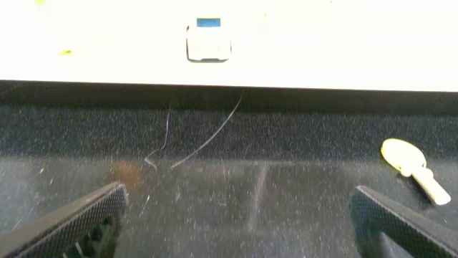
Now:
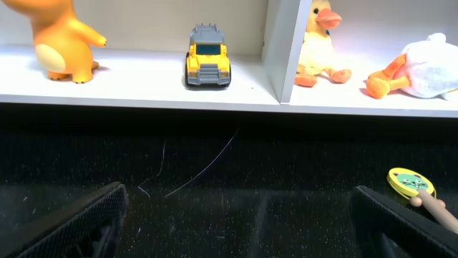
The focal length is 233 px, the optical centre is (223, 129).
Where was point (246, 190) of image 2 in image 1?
[246, 161]
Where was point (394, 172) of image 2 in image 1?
[388, 144]
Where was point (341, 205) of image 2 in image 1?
[335, 175]
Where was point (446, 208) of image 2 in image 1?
[434, 178]
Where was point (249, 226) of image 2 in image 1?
[249, 194]
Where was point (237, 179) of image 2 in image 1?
[238, 151]
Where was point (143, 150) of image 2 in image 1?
[147, 123]
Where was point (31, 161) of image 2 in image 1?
[42, 135]
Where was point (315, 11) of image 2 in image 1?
out of view
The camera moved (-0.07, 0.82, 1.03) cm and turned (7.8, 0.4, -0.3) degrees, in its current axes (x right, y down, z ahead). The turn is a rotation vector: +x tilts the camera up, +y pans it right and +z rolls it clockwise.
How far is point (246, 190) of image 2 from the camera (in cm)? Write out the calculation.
In image 1: (246, 161)
Lens distortion: small
Without the rotation = (246, 161) rotated by (-7.8, -0.4, 0.3) degrees = (245, 194)
Parallax in y = 194 − 190 = 4 px, too small to triangulate
Depth ≈ 29.5 cm
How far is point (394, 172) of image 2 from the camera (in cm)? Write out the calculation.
In image 1: (388, 144)
Lens distortion: small
Without the rotation = (388, 144) rotated by (-7.8, -0.4, 0.3) degrees = (388, 177)
Parallax in x = 388 − 394 = -6 px, too small to triangulate
Depth ≈ 32.9 cm
